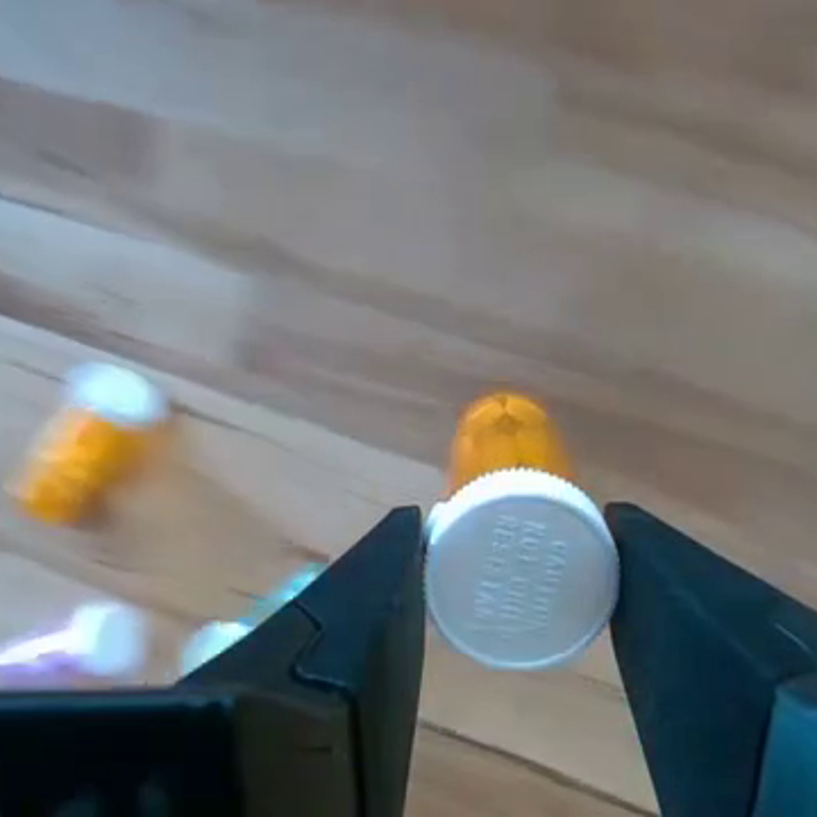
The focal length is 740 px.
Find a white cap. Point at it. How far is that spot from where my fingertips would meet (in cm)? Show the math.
Where the fingertips would meet: at (524, 536), depth ~ 10.9 cm
White cap: at (520, 577), depth ~ 9.7 cm
Ahead = object depth - fingertip depth = 9.7 - 10.9 = -1.2 cm
Right of the fingertips ~ -0.2 cm
Down from the fingertips ~ 0.3 cm
Straight-line distance = sqrt(ahead**2 + right**2 + down**2) = sqrt((-1.2)**2 + (-0.2)**2 + 0.3**2) = 1.3 cm
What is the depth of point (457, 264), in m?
0.24
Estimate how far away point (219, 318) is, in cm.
26.7
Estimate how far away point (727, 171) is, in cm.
21.4
